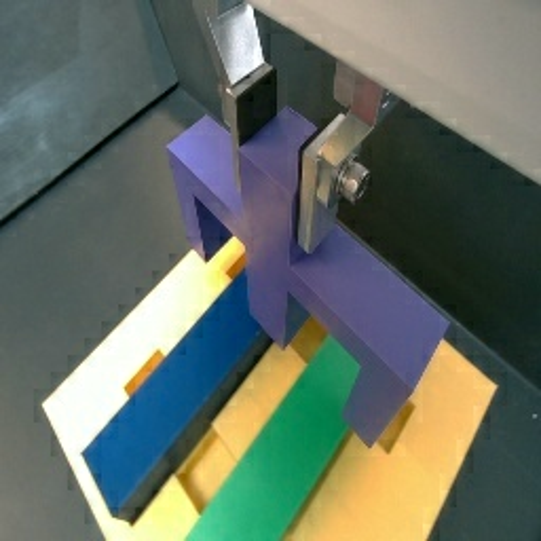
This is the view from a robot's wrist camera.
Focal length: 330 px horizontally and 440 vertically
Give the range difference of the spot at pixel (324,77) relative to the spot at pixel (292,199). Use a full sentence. From the viewpoint, the spot at pixel (324,77) is farther than the spot at pixel (292,199) by approximately 19.1 centimetres.
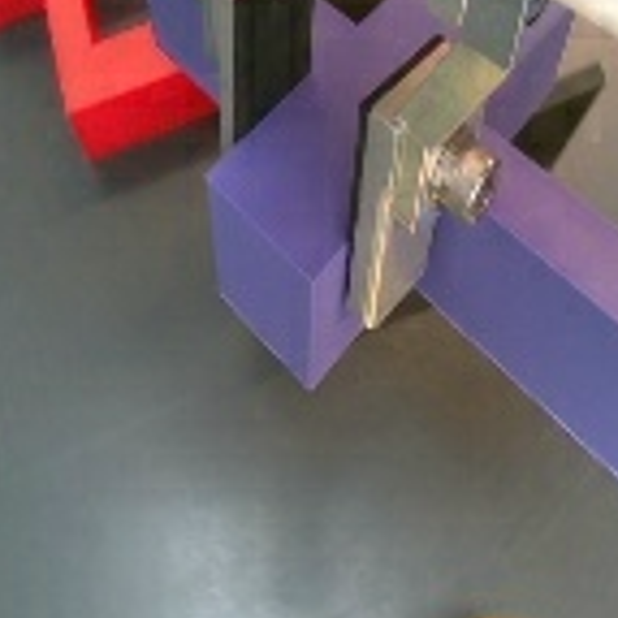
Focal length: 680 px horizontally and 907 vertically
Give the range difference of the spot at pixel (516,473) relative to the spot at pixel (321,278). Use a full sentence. From the viewpoint, the spot at pixel (516,473) is farther than the spot at pixel (321,278) by approximately 12.7 centimetres.
